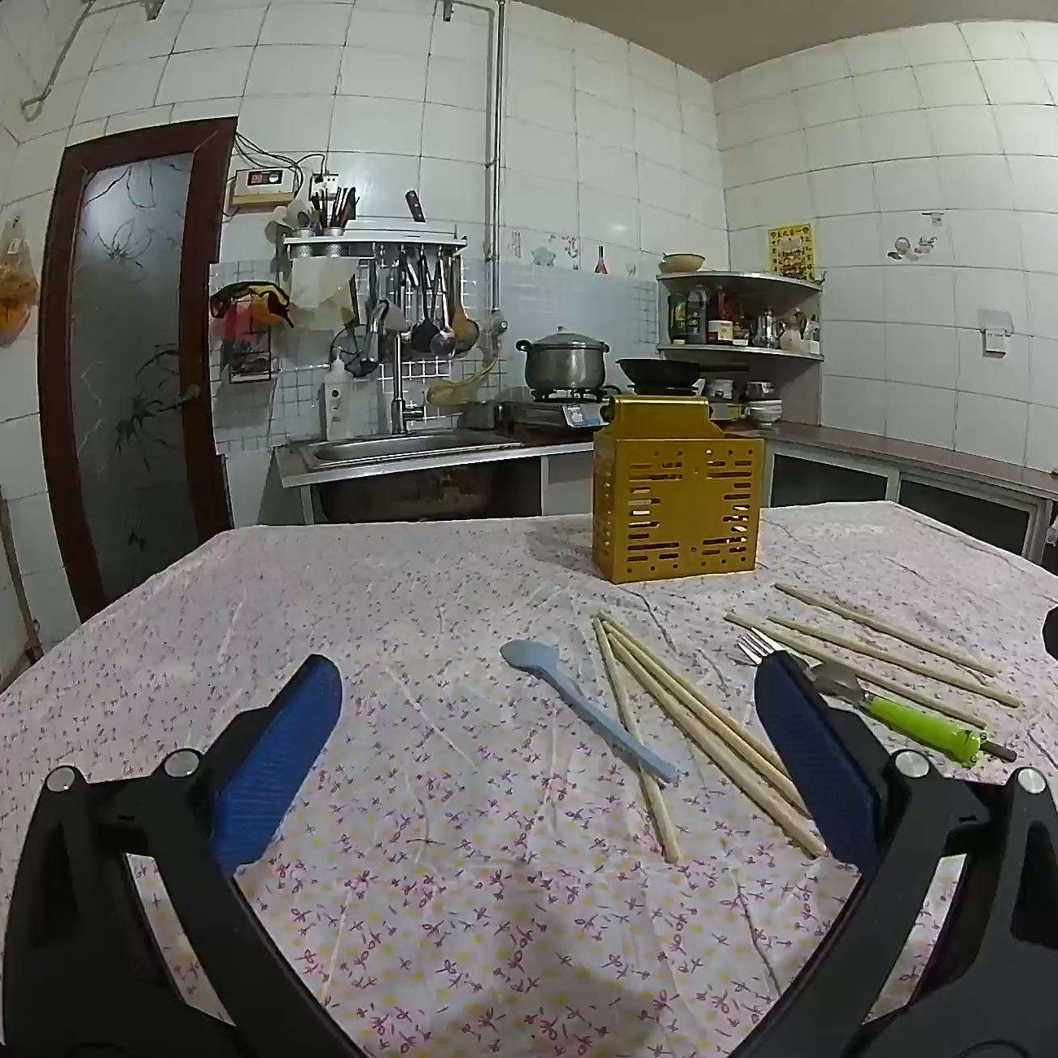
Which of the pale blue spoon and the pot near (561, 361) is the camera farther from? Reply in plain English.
Farther: the pot

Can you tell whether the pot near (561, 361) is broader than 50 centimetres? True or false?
false

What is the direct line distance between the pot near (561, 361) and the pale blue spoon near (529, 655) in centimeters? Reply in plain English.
Best guess: 122.7 centimetres.

